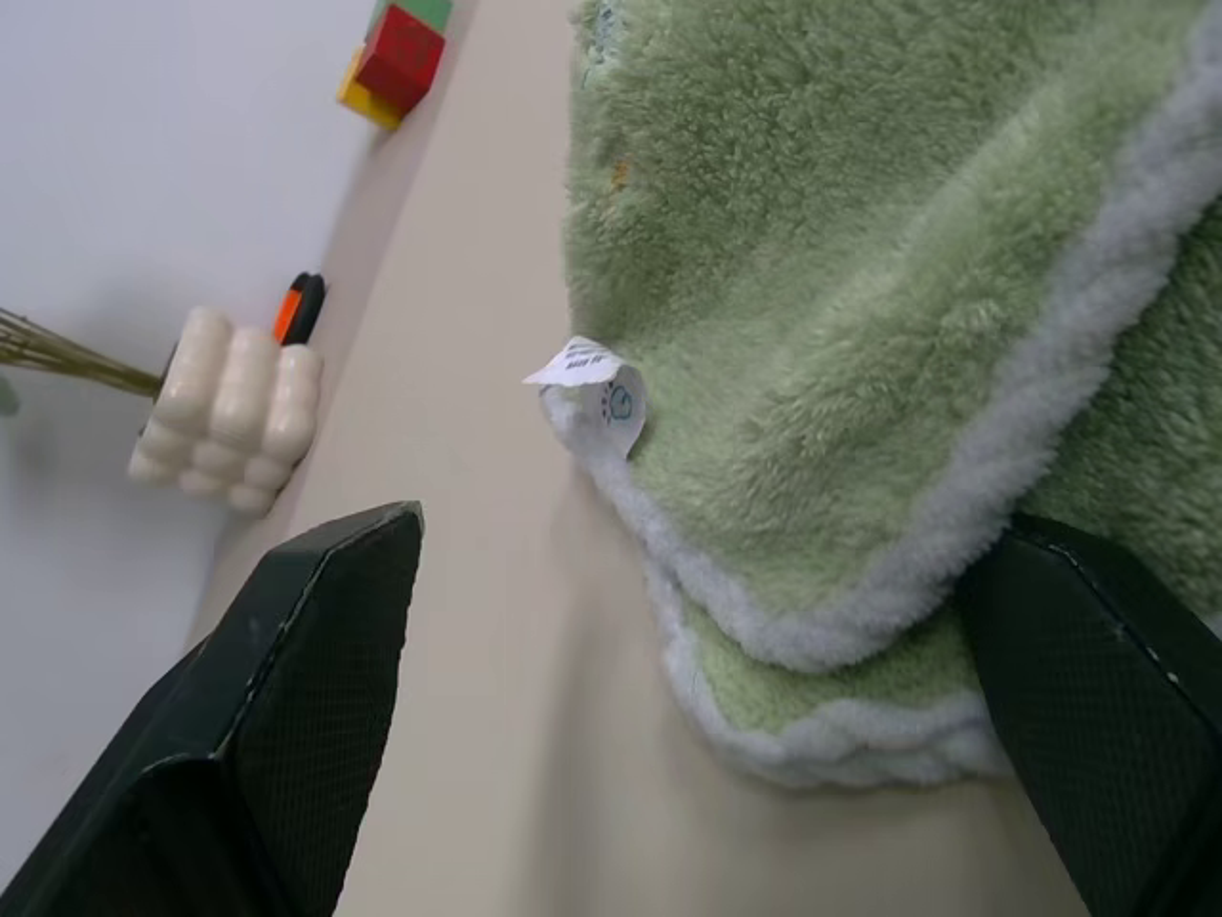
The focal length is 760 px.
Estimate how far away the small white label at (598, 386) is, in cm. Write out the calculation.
Actual size ~ 1.1 cm
Opposite edges: (583, 408), (620, 358)
Apparent size = sqrt((620 - 583)**2 + (408 - 358)**2) = 62 px
Depth = focal length * actual size / apparent size = 760 * 1.1 / 62 = 13.5 cm
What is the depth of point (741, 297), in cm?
11.6
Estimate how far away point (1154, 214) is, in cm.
6.4
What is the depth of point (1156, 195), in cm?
6.4
